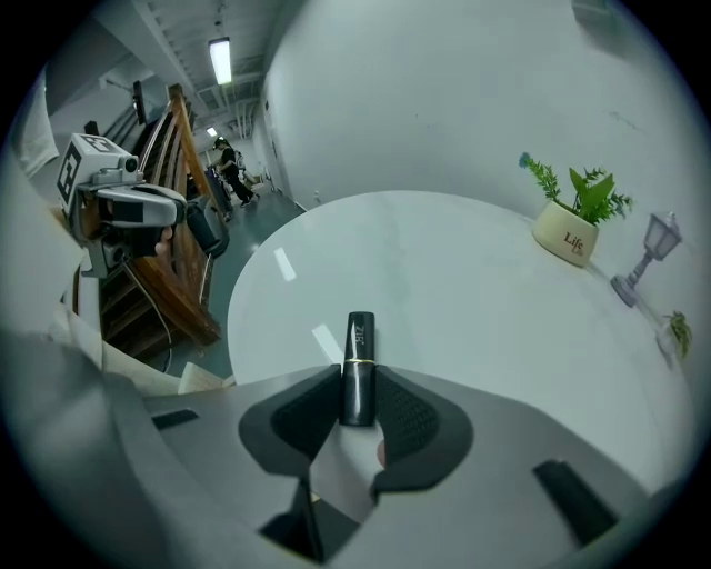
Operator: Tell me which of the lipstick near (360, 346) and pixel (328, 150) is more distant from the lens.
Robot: Pixel (328, 150)
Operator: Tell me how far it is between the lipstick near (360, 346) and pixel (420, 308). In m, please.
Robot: 0.063 m
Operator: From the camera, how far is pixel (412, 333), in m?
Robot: 0.126 m
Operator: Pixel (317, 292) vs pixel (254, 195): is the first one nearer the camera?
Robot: Yep
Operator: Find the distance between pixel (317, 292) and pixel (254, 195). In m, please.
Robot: 4.327 m
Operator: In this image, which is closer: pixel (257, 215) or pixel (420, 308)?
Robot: Pixel (420, 308)
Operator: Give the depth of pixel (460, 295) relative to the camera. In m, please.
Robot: 0.150 m
